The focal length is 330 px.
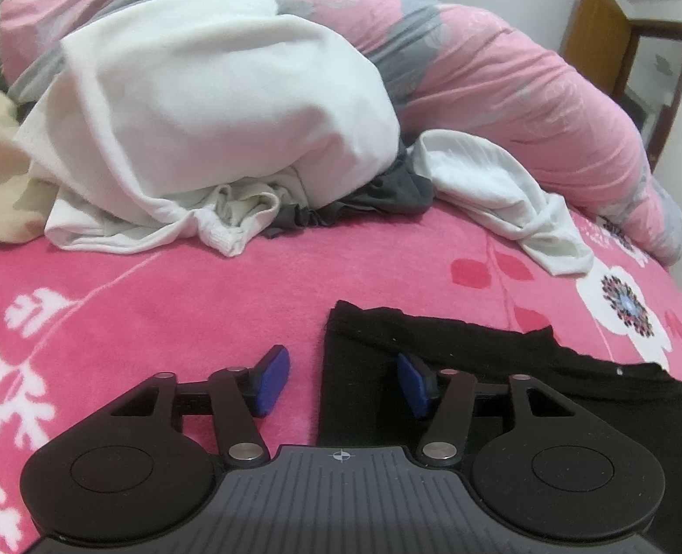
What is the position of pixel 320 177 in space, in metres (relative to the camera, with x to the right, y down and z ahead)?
(-0.016, -0.078, 0.249)

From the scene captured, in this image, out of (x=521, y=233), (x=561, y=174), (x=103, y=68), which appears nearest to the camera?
(x=103, y=68)

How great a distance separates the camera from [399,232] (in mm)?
293

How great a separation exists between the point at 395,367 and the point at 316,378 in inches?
1.52

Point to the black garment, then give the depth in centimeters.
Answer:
(495,364), 17.2 centimeters

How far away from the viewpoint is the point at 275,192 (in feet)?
0.81

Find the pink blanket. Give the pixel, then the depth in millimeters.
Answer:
[166,289], 168 millimeters

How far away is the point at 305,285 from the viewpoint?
0.21 metres

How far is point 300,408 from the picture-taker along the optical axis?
0.14 meters

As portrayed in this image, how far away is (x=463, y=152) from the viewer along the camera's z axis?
1.157 feet

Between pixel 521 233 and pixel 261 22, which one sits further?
pixel 521 233

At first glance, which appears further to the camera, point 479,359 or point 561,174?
point 561,174

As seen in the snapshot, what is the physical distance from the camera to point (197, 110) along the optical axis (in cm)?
16.4

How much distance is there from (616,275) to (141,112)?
2.026 ft

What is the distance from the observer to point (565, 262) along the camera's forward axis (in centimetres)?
33.1

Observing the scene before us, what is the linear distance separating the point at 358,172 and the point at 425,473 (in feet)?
0.78

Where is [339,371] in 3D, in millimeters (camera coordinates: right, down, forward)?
(-1, 43, 146)

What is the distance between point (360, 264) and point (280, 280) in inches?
2.58

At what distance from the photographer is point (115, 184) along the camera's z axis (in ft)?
0.54
